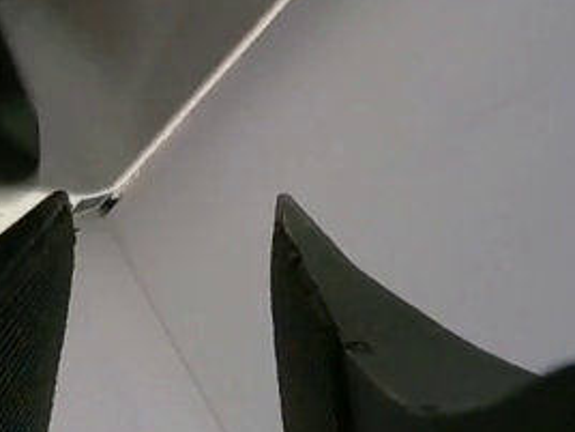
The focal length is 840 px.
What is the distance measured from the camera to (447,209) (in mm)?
545

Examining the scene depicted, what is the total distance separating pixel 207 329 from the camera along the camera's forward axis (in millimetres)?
725

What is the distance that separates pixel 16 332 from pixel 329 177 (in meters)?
0.504

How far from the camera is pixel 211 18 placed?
14.9 cm

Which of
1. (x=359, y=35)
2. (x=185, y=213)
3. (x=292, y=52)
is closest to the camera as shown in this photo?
(x=359, y=35)

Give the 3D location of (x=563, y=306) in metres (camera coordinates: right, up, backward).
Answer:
(0.159, -0.051, -0.514)

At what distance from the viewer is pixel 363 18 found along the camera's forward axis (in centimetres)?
54.7

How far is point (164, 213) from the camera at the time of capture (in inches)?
28.58

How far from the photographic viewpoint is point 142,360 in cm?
73.7

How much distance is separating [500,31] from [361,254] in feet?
0.609

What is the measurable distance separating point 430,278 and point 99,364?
0.300 metres

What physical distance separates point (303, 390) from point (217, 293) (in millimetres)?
615

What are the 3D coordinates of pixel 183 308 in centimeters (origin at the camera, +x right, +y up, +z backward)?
(-9.1, -7.9, -74.0)

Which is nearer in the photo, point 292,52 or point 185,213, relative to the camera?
point 292,52

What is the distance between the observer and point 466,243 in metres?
0.544

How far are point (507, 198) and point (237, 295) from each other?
10.03 inches

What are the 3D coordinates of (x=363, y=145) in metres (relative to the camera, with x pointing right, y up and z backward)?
(0.050, 0.049, -0.573)

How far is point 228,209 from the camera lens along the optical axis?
0.674 meters

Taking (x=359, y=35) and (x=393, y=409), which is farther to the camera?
(x=359, y=35)

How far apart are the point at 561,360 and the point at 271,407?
255 millimetres

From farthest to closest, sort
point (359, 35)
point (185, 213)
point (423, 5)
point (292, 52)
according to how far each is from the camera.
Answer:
point (185, 213) > point (292, 52) > point (359, 35) > point (423, 5)

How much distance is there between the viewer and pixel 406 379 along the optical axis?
0.073 meters
